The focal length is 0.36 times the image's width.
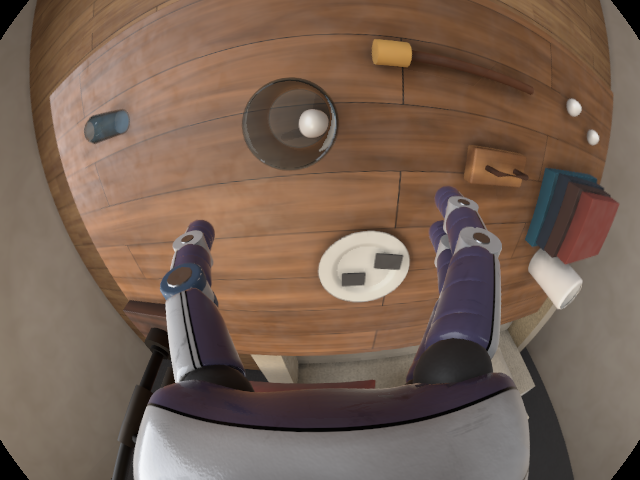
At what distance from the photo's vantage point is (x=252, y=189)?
330mm

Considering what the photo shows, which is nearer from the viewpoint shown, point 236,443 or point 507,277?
point 236,443

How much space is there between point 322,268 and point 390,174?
0.647 feet

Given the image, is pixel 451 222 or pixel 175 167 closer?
pixel 451 222

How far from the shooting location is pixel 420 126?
27.5cm

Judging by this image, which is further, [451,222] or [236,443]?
[451,222]

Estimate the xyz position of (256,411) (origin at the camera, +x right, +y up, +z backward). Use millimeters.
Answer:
(-10, -28, -29)

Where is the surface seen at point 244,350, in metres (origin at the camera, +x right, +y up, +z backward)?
(-0.226, -0.330, -0.599)

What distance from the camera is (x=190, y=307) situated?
65mm

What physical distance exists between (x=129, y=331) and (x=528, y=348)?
524.1 cm

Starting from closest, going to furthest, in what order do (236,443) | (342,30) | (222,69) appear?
1. (236,443)
2. (342,30)
3. (222,69)

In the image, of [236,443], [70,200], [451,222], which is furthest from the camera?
[70,200]

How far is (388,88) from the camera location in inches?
9.76

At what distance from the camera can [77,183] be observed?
29.2cm

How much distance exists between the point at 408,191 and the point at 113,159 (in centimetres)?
53.0

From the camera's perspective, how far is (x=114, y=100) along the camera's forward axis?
22.0cm

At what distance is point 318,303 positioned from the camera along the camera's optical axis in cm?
47.1

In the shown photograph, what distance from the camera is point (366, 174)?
319mm

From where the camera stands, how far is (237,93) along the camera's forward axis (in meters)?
0.249

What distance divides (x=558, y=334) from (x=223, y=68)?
11.391ft

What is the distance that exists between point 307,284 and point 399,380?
123.8 cm

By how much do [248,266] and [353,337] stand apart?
1.087 ft

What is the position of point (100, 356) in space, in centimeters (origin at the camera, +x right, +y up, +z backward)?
(-237.6, -126.1, -139.2)
